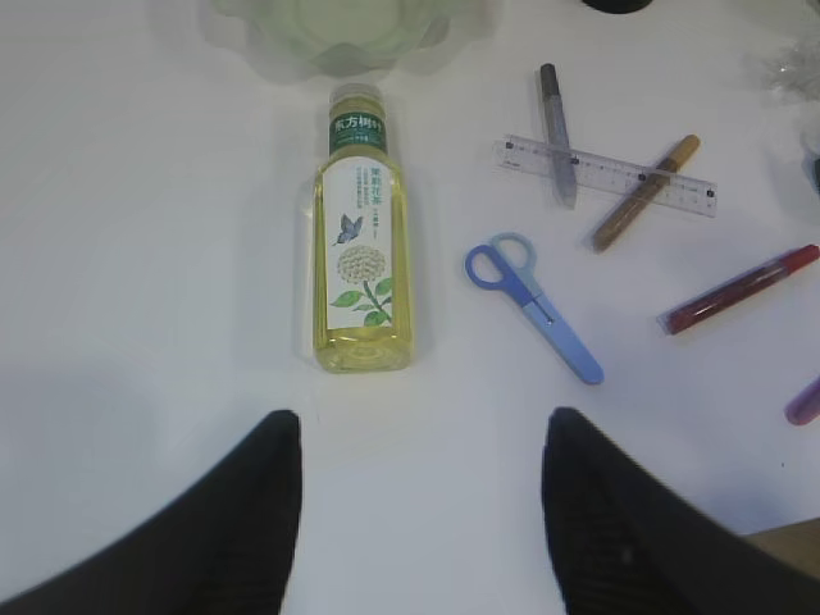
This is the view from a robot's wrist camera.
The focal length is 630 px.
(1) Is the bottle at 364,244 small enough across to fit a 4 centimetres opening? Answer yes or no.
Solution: no
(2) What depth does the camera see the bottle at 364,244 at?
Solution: 38.2 centimetres
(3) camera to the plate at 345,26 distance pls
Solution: 53.4 centimetres
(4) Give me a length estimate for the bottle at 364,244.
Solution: 19.6 centimetres
